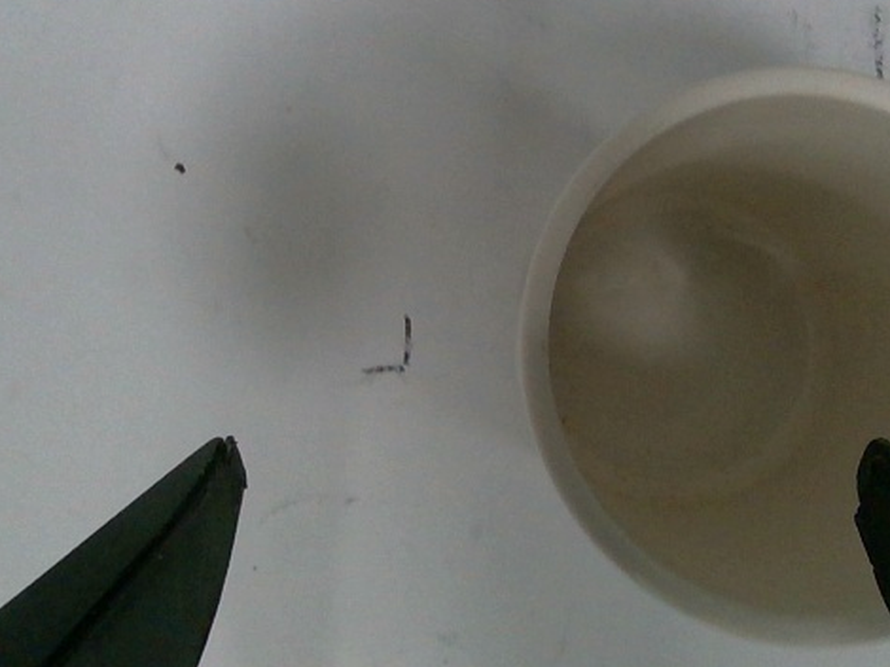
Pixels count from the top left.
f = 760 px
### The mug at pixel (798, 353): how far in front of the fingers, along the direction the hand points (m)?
0.085

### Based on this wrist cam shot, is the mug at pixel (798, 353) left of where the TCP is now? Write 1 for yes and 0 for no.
0

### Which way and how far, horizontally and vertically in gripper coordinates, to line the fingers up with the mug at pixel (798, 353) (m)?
right 0.079 and down 0.045

